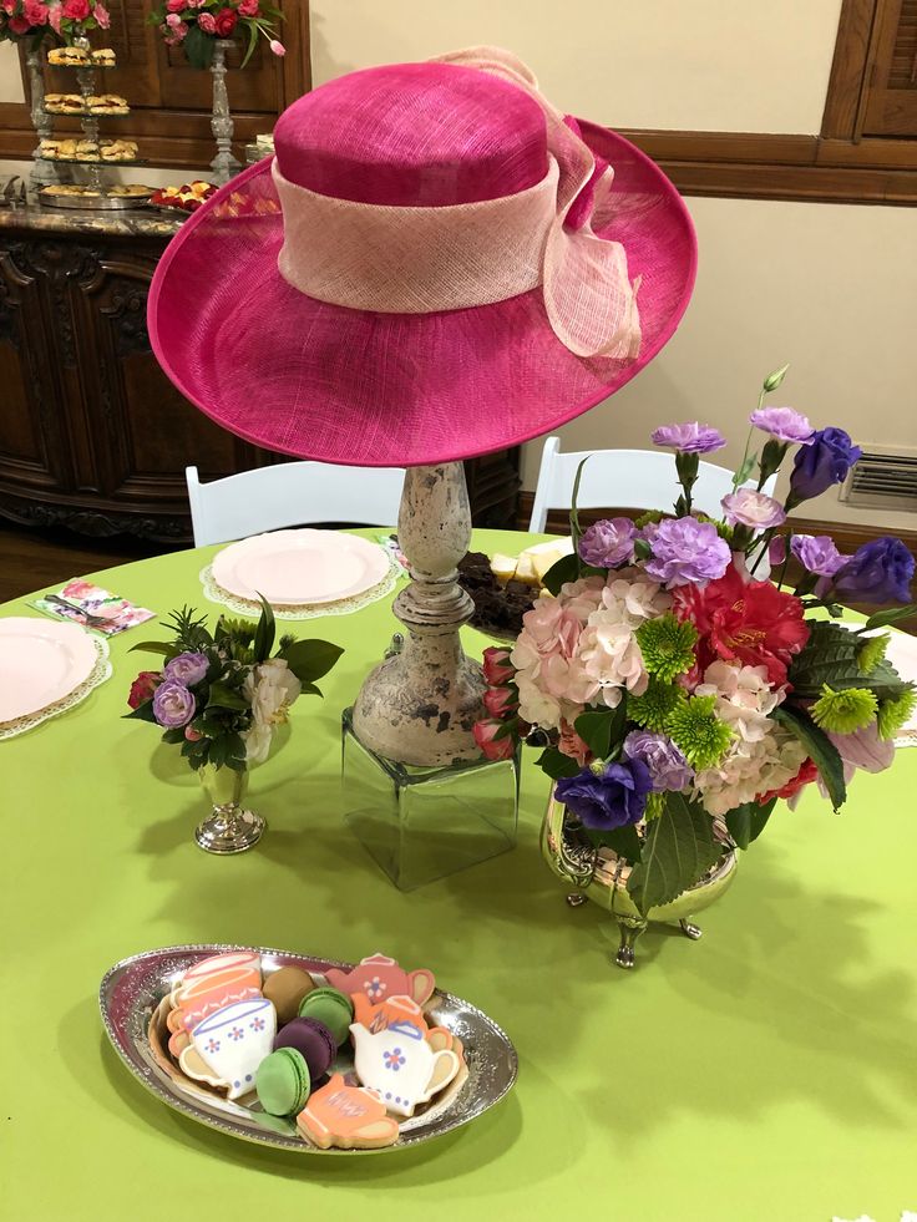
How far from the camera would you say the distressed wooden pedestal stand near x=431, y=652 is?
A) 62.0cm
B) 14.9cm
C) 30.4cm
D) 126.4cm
D) 126.4cm
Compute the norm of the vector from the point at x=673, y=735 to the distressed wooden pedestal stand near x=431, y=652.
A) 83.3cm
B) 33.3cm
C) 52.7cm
B) 33.3cm
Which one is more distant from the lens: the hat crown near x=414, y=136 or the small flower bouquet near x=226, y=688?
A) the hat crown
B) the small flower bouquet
B) the small flower bouquet
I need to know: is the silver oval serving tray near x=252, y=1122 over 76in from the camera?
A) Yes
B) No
B) No
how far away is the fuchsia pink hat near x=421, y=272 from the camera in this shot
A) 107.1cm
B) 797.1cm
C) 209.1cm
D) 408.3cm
A) 107.1cm
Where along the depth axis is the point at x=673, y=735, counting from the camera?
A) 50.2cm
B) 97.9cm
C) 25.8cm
B) 97.9cm
